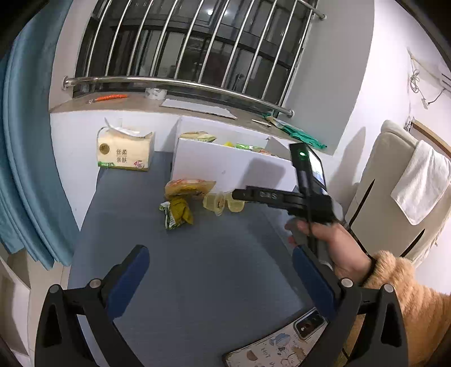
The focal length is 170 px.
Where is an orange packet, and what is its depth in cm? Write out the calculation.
Pixel: (187, 187)
Edges: (164, 190), (215, 184)
Apparent size = √((215 − 164)² + (190 − 184)²) = 51 px
True size ≈ 8.5 cm
Depth = focal length × true size / apparent size = 170 × 8.5 / 51 = 28.3 cm
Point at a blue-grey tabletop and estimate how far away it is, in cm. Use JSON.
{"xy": [197, 268], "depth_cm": 22.5}
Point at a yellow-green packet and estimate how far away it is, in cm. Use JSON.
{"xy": [177, 213], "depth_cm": 26.1}
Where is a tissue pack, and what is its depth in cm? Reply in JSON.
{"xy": [123, 152], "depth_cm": 33.2}
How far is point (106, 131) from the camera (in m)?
0.310
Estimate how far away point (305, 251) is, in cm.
9.4
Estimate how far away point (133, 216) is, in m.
0.263
